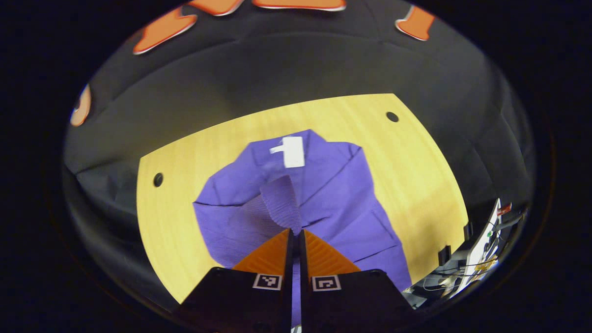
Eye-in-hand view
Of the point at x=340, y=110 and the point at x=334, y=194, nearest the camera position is the point at x=334, y=194.
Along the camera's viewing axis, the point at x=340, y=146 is 16.0 in out.
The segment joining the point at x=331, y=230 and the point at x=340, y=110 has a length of 16.3 in.
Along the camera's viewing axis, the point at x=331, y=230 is 12.0 in out.
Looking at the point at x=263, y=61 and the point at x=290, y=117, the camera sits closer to the point at x=263, y=61.
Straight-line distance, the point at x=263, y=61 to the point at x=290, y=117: 9.0 in.
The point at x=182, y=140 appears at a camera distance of 17.8 in.
